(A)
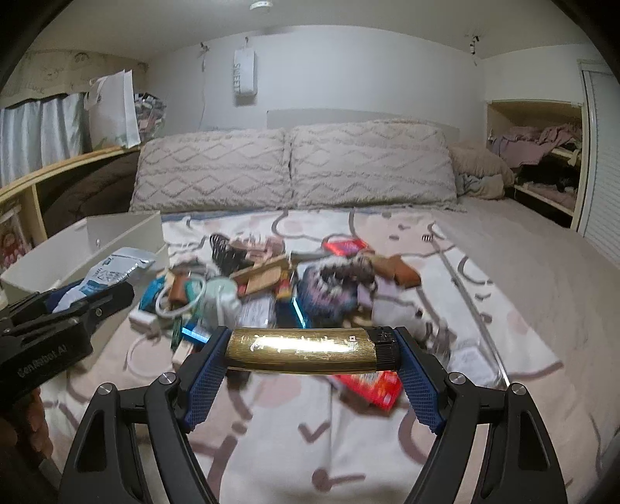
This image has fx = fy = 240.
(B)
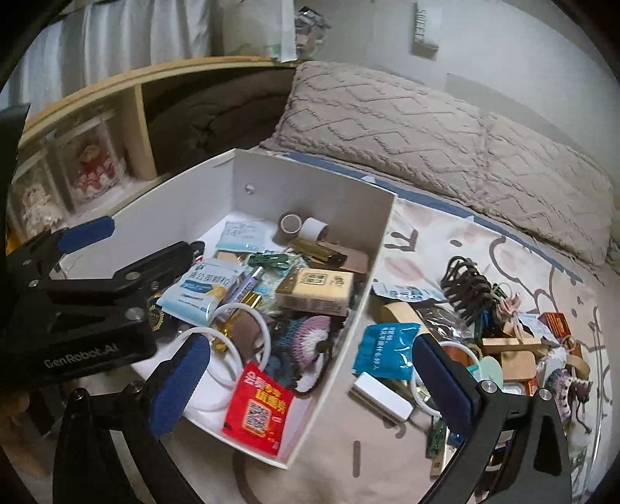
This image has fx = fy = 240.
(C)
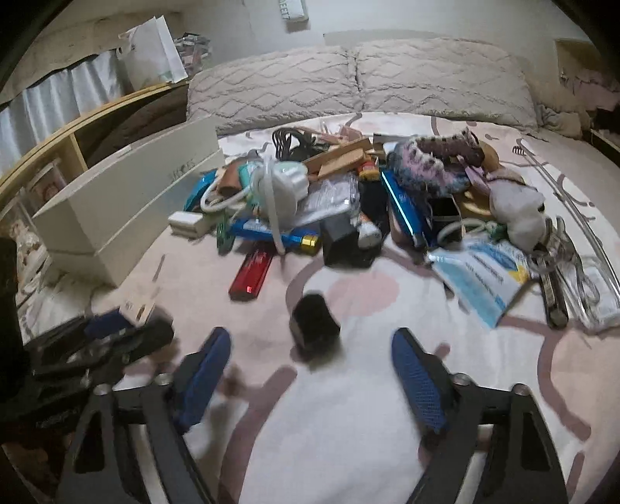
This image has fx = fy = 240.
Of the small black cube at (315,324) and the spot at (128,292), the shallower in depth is the small black cube at (315,324).
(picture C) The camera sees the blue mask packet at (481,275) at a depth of 4.8 in.
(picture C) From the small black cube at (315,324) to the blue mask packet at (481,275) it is 4.2 in.
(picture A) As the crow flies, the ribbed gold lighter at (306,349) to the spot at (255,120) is 54.2 in.
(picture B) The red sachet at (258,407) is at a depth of 6.2 in.
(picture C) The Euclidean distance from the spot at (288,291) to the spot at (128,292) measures 6.9 in.
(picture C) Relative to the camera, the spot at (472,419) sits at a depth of 1.9 in.
